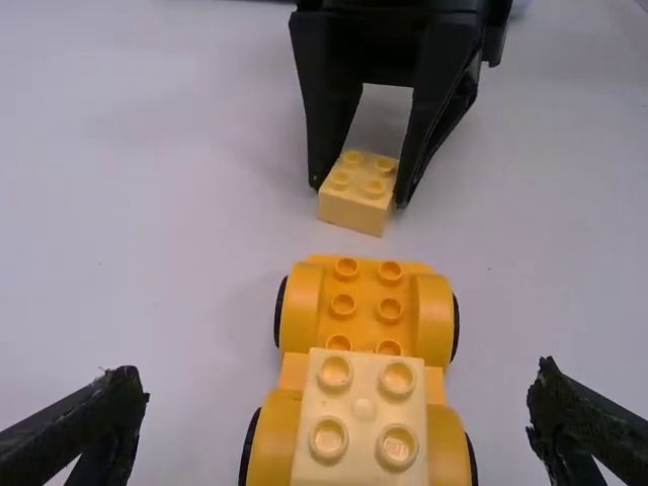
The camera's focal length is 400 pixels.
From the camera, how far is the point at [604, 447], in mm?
The depth is 70 millimeters.
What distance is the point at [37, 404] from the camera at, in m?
Around 0.136 meters.
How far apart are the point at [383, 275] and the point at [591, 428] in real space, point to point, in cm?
Roughly 8.1 centimeters.
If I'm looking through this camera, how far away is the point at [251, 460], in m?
0.098 meters, roughly.
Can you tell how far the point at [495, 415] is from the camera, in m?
Looks like 0.136 meters.
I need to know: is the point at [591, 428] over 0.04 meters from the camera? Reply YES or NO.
YES
